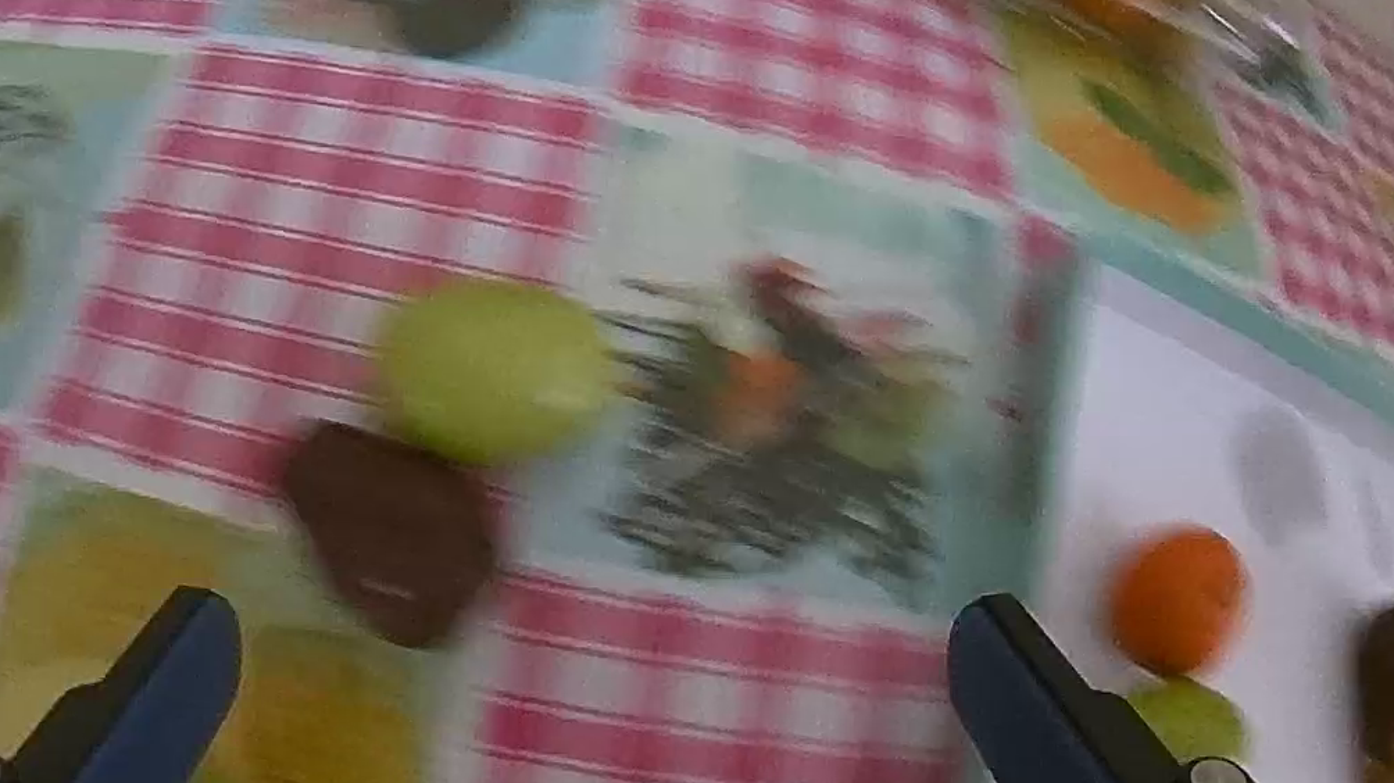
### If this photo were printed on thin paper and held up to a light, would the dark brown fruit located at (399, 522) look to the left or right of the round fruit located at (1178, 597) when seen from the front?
Left

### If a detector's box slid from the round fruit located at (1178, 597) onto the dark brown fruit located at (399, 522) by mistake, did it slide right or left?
Left

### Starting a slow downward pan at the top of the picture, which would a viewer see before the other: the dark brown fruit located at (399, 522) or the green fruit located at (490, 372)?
The green fruit

